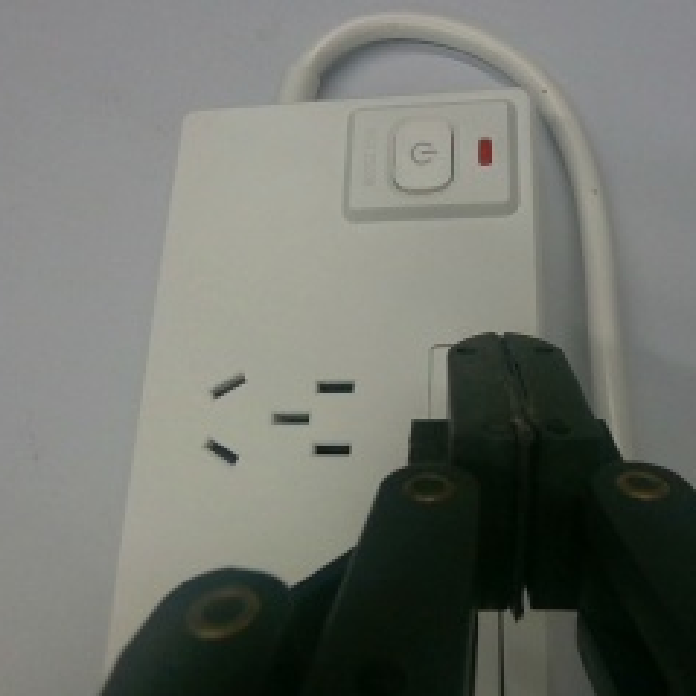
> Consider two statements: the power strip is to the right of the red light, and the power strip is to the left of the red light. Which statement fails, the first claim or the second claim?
the first claim
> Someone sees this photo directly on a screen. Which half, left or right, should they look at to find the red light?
right
